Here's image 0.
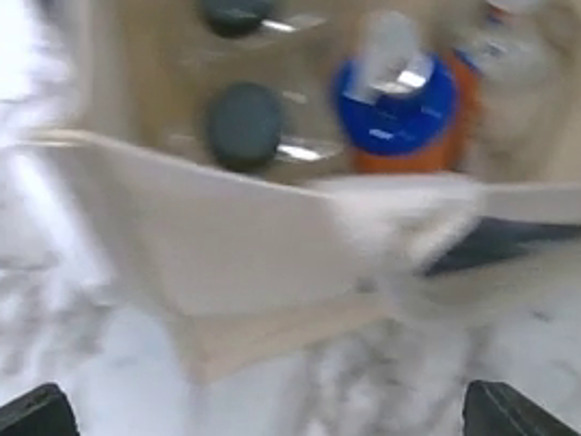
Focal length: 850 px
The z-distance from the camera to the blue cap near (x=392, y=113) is 14.6 inches.
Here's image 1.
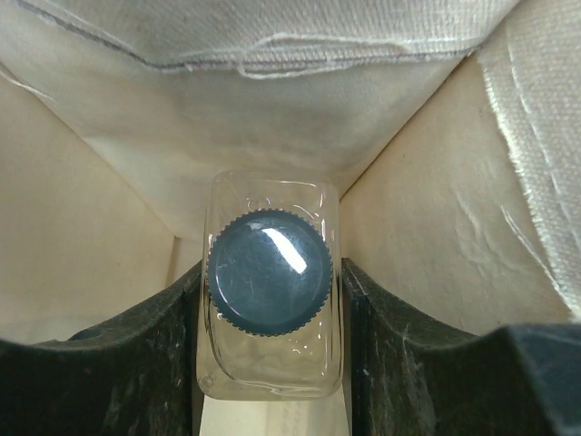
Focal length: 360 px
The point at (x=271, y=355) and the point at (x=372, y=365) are 1.2 inches apart.
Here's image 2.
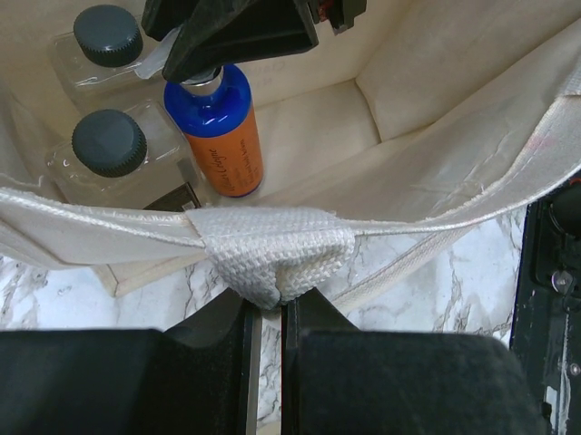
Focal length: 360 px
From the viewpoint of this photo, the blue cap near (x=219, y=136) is 9.0 inches away.
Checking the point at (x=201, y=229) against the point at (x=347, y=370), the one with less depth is the point at (x=347, y=370).
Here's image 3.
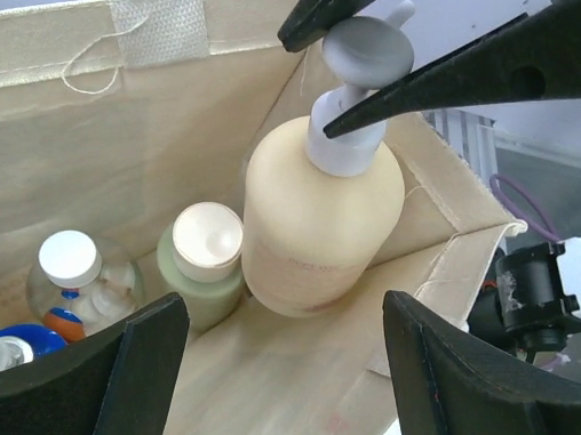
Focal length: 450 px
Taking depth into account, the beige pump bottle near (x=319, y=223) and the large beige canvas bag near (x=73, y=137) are 5.3 inches apart.
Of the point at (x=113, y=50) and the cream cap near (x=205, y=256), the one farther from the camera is the cream cap near (x=205, y=256).
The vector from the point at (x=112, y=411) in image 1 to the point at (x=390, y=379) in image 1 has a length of 2.1 inches.
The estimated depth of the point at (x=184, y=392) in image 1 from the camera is 4.0 inches.
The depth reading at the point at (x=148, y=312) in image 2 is 13.3 inches.
